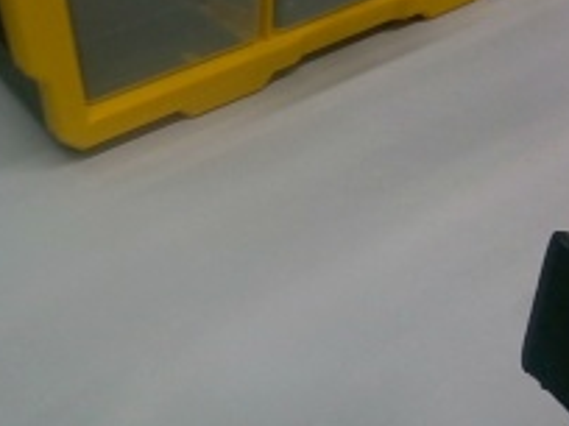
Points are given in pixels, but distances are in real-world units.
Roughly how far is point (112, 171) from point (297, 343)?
13.5 cm

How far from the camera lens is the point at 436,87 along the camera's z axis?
36.7 centimetres

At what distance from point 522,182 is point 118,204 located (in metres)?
0.190

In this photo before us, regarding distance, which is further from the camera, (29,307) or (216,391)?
(29,307)

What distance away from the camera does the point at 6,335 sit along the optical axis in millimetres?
222

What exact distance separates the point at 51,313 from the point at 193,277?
0.198ft

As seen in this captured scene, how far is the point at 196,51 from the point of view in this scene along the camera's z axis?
1.055ft

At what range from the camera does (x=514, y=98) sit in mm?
361

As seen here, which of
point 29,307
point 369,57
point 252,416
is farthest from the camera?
point 369,57

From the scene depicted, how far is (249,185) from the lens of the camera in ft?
0.972

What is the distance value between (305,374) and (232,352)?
27mm

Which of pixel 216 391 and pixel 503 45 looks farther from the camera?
pixel 503 45

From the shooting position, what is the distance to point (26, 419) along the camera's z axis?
197 mm

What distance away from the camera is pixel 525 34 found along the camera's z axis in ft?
1.371

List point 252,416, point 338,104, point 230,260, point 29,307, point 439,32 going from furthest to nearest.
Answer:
1. point 439,32
2. point 338,104
3. point 230,260
4. point 29,307
5. point 252,416

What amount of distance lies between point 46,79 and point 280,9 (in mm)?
145

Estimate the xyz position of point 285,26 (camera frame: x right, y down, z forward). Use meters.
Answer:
(-0.001, -0.107, 0.355)

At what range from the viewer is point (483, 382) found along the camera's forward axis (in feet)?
0.736

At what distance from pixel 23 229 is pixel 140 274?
65 mm

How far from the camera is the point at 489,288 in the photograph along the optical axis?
25.7 centimetres

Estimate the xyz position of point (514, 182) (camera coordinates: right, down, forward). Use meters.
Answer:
(0.105, -0.014, 0.307)

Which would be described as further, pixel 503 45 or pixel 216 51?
pixel 503 45

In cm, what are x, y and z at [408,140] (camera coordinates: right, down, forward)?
(6.1, -3.7, 32.8)
